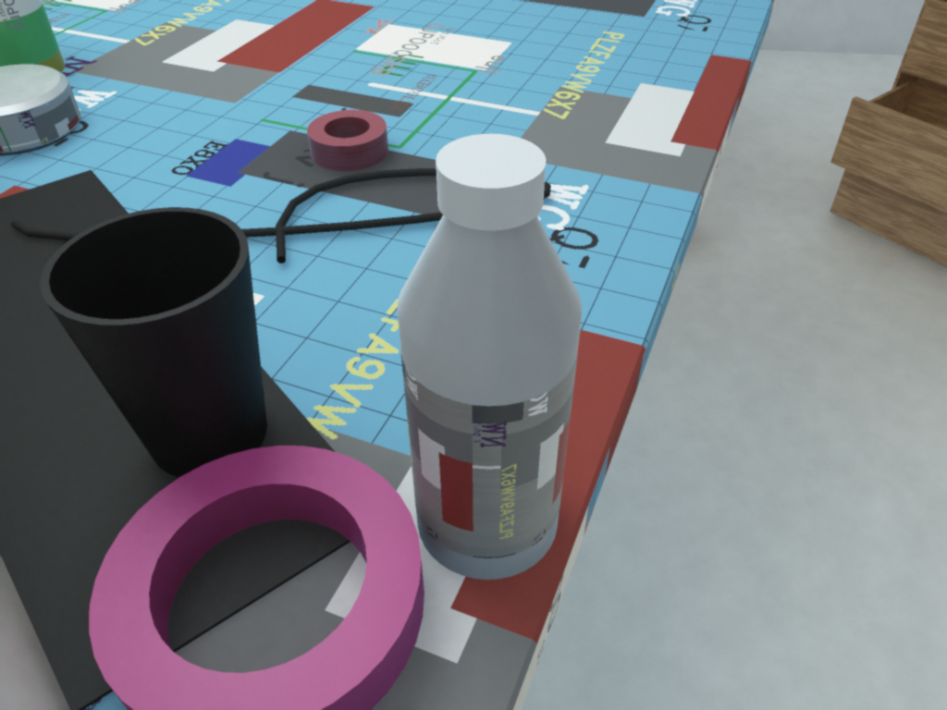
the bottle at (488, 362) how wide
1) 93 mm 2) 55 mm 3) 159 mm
2
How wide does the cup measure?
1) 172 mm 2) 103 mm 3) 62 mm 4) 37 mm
3
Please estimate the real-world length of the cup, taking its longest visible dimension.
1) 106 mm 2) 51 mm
1
